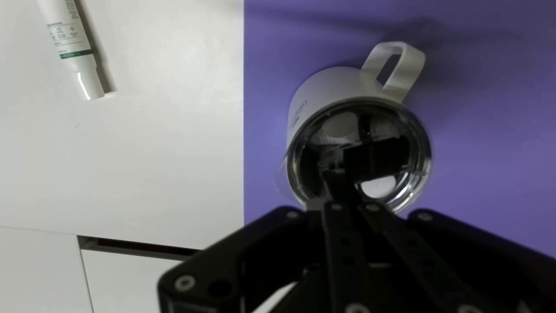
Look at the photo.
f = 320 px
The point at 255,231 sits 109 millimeters from the camera.
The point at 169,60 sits 264 millimeters from the camera.
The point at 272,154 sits 296 millimeters from the camera.
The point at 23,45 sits 264 millimeters from the camera.
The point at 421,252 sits 94 millimeters from the camera.
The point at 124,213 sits 336 millimeters from the camera.
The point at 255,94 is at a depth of 271 millimeters.
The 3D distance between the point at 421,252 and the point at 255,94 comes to 205 millimeters.
